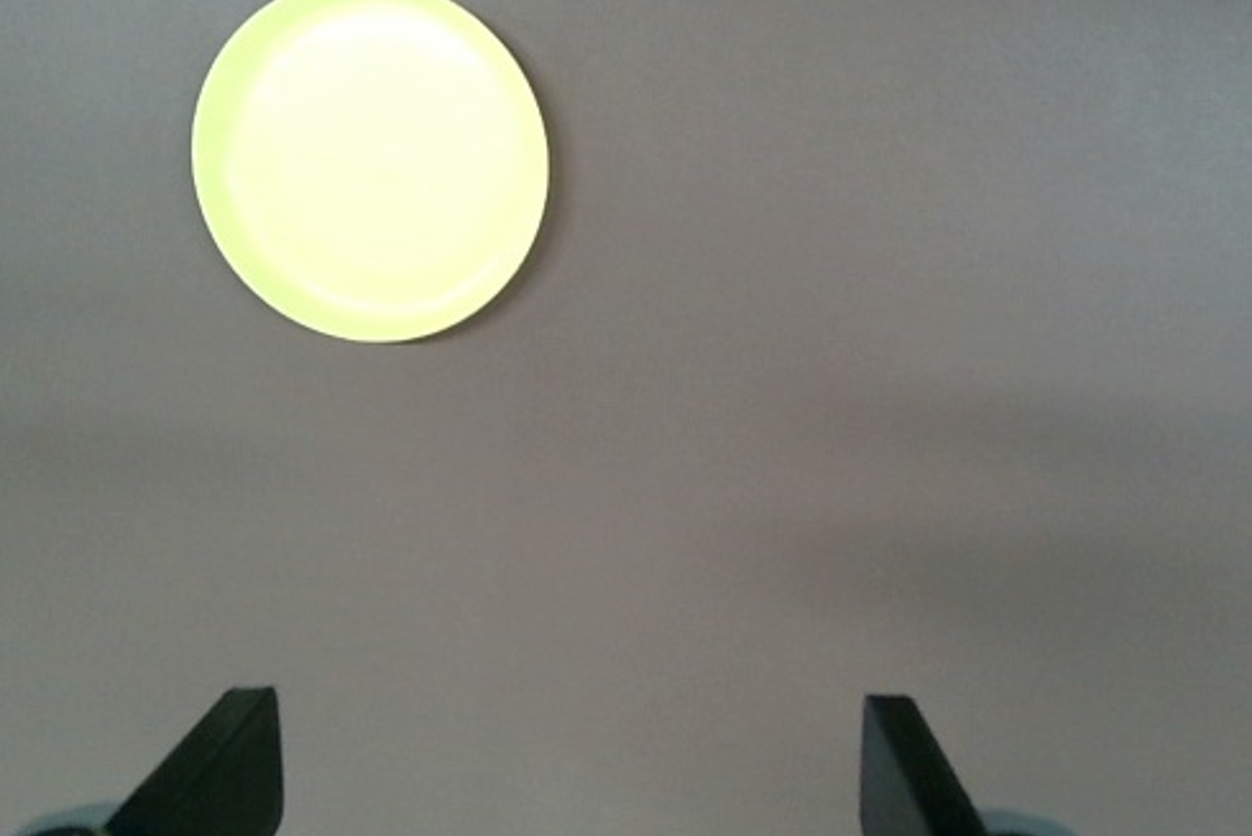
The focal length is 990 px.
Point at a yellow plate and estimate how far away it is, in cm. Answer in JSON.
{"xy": [371, 162], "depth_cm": 52.2}
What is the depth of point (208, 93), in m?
0.506
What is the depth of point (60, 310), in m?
0.545
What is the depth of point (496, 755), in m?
0.593
